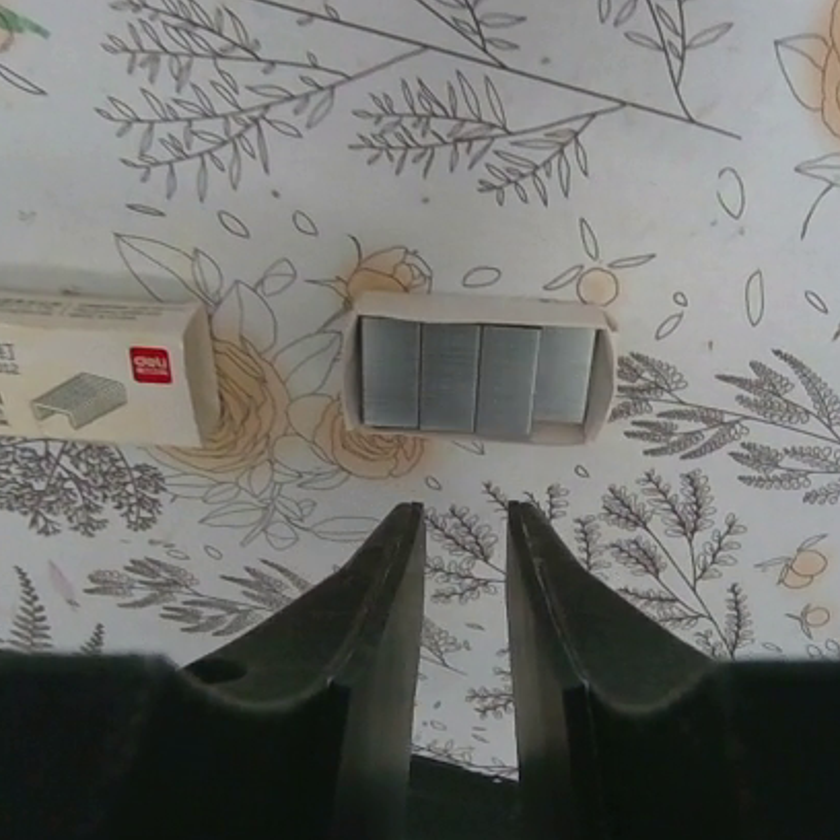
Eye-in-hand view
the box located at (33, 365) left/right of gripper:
left
